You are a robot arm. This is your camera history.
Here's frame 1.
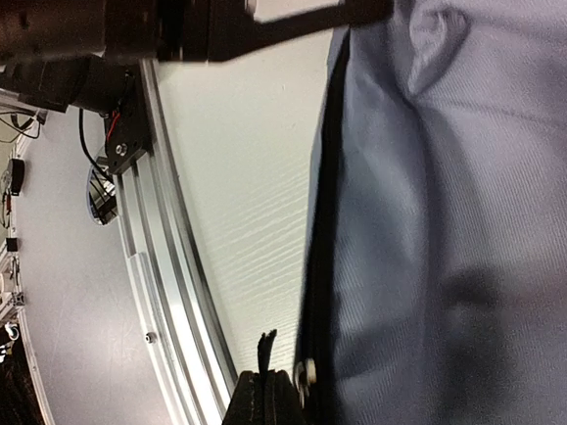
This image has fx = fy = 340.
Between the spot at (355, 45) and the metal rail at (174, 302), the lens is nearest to the spot at (355, 45).
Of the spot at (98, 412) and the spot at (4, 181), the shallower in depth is the spot at (98, 412).
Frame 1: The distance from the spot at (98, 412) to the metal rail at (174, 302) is 26.3 cm.
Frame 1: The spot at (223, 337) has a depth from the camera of 27.0 cm.
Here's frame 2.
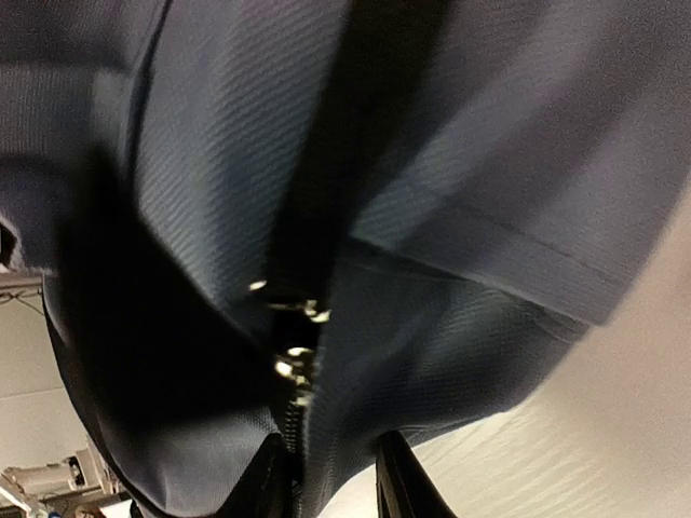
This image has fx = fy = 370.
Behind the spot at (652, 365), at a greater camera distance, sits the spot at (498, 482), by 3.6 cm.
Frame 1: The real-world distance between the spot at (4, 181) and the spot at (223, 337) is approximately 67.5 cm.
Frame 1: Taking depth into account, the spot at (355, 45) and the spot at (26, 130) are 66.7 cm apart.
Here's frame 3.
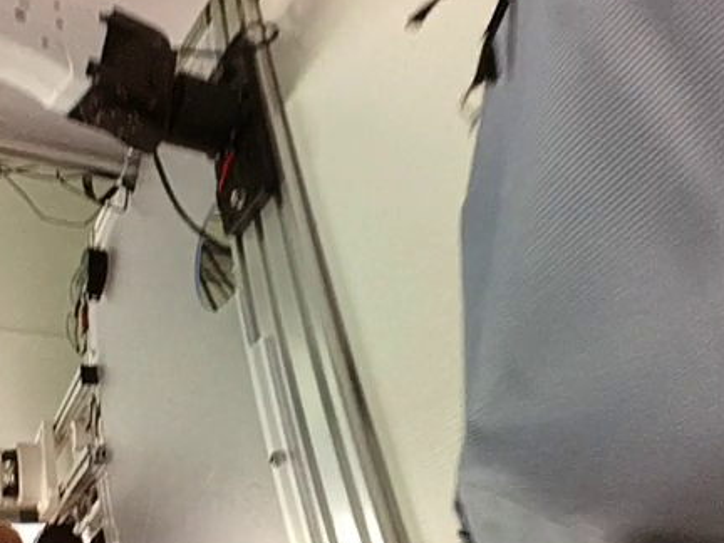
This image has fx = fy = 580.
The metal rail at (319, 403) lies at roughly 34.2 cm from the camera.
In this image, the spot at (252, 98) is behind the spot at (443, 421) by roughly 18.1 cm.
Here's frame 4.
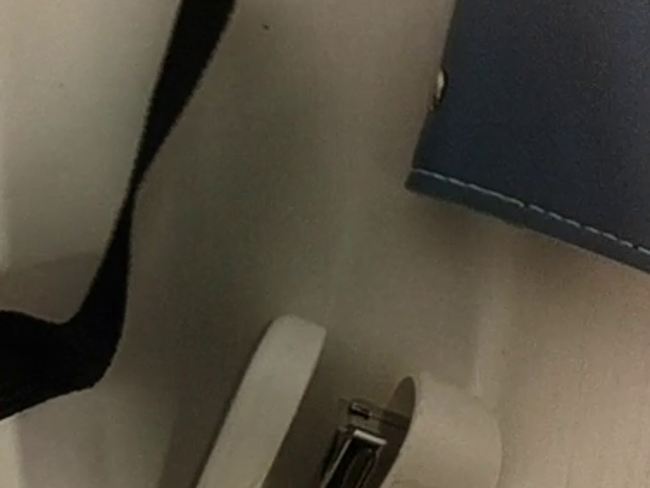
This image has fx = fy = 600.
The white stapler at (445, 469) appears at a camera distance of 7.9 cm.
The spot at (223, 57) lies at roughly 10.1 cm from the camera.
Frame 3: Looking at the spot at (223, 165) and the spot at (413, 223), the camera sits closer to the spot at (413, 223).
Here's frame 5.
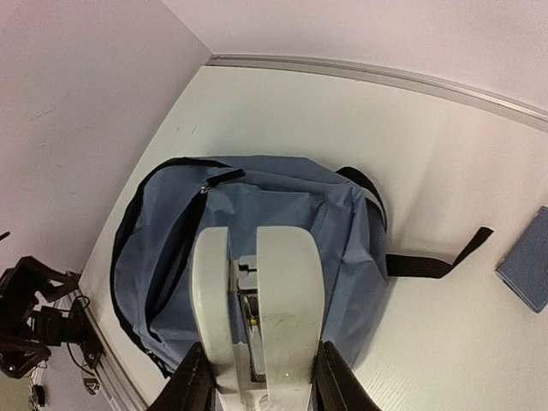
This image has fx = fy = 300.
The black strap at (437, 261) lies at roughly 30.0 cm from the camera.
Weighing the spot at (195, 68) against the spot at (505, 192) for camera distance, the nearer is the spot at (505, 192).
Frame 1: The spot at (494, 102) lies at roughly 12.6 cm from the camera.
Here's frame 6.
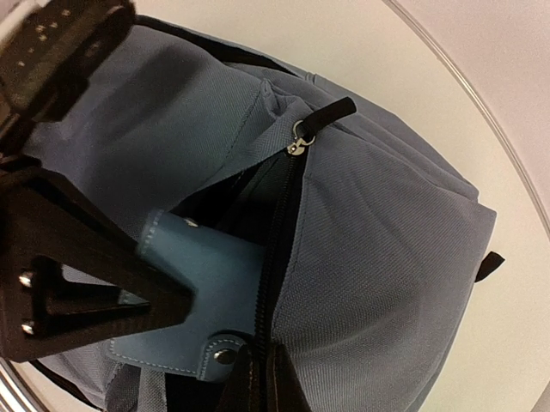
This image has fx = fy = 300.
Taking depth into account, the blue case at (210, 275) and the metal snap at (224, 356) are 3.7 cm apart.
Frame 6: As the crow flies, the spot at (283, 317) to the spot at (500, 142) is 47.7 cm.
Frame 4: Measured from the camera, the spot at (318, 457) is 10.5 cm away.
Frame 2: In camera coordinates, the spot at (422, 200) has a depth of 9.0 cm.
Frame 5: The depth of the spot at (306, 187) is 31.7 cm.
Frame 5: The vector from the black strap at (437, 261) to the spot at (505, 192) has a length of 13.0 cm.
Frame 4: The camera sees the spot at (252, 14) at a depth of 10.0 cm.
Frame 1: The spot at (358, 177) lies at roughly 15.7 cm from the camera.
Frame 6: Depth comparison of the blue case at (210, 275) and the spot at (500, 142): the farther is the spot at (500, 142).
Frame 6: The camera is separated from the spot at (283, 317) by 11.1 cm.
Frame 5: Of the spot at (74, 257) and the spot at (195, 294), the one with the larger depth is the spot at (74, 257).
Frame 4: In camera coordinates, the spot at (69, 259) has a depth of 10.6 cm.
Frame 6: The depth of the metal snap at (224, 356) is 11.3 cm.
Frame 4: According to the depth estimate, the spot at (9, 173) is 10.6 cm from the camera.
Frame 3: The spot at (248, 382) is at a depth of 41.7 cm.
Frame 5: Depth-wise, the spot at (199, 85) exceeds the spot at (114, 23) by 16.1 cm.
